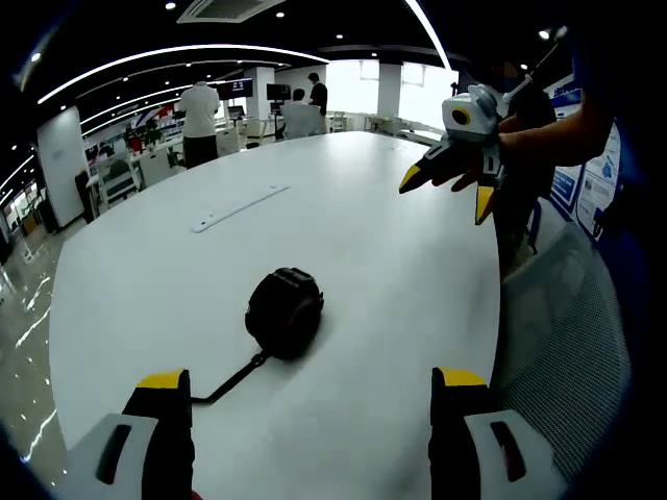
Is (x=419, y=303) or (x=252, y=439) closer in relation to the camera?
(x=252, y=439)

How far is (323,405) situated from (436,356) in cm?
14.5

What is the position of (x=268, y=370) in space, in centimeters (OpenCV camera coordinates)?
(-5.7, 11.6, 21.7)

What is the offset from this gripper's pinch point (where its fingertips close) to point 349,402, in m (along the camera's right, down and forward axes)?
(0.025, 0.082, 0.076)

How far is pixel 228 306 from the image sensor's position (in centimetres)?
27.9

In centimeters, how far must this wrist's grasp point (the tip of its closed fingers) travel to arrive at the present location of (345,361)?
12.5

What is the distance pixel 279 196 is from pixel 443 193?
528 mm

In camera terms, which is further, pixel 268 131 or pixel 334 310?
pixel 268 131

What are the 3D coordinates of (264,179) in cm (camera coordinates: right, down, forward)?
(-17.8, -26.1, 64.6)

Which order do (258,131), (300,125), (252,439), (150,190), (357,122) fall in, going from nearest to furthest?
(252,439), (150,190), (300,125), (258,131), (357,122)

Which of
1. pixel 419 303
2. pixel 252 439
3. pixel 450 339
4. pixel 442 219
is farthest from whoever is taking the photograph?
pixel 442 219

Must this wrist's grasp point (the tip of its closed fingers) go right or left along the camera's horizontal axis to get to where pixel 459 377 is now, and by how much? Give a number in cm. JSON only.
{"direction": "right", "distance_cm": 6.3}

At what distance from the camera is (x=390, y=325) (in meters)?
0.26

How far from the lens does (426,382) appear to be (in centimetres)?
20.2

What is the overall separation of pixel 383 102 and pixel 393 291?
6298 millimetres

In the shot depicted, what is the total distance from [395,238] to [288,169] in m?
0.49

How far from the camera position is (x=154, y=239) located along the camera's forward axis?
0.40 metres

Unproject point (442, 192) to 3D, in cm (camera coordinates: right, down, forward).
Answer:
(41.0, -24.0, 64.2)

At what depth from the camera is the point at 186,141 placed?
226.5 cm

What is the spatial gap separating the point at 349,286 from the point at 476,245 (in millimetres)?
337

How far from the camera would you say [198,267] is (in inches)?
13.22

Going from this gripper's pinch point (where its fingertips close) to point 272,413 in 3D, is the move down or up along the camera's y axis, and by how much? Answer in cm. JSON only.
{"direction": "down", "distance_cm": 9.0}

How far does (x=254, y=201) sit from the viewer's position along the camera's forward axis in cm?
52.2

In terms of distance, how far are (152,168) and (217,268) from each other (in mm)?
3093

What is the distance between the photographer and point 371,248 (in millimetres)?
384

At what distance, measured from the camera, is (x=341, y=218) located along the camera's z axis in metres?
0.46
